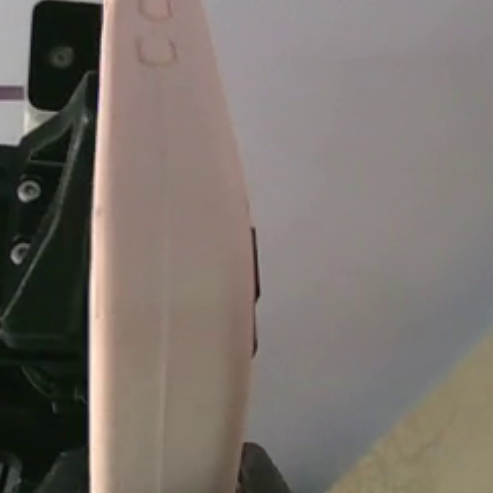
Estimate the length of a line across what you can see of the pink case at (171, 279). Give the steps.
True size ≈ 1.4 cm
Endpoints: (92, 279), (252, 279)
Apparent size = 252 - 92 = 160 px
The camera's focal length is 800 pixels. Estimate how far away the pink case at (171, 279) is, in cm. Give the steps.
Depth = focal length × true size / apparent size = 800 × 1.4 / 160 = 7.0 cm
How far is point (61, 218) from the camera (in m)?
0.206
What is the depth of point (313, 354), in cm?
73.9
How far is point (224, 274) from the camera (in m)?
0.066
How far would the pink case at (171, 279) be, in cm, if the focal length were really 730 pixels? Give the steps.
Depth = focal length × true size / apparent size = 730 × 1.4 / 160 = 6.4 cm
